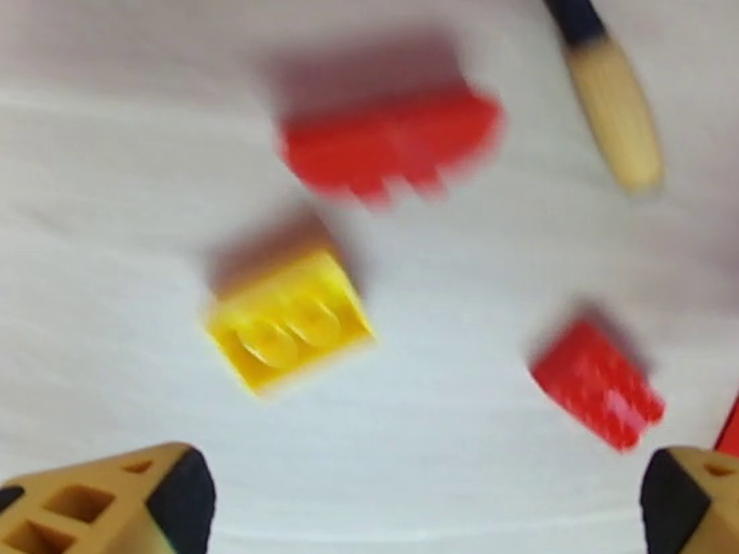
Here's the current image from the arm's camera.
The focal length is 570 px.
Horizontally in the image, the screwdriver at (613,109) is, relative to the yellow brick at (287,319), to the right.
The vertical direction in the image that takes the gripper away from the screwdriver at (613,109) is down.
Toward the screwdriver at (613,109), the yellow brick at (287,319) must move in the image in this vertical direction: up.
